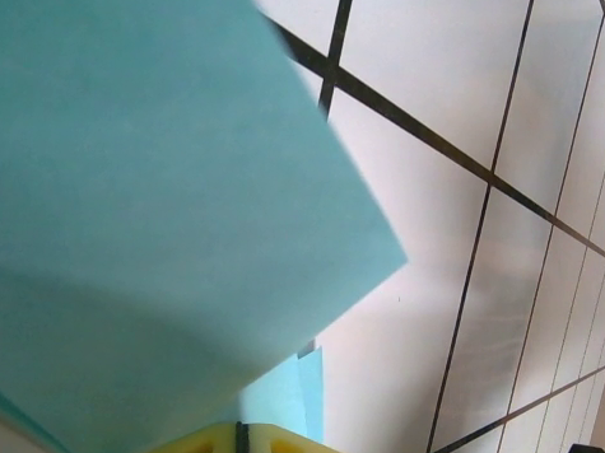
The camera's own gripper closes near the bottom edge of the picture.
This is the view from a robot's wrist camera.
To line the gripper up with the folded paper at (84, 185), it should move 2.0 centimeters to the left and 5.3 centimeters up.
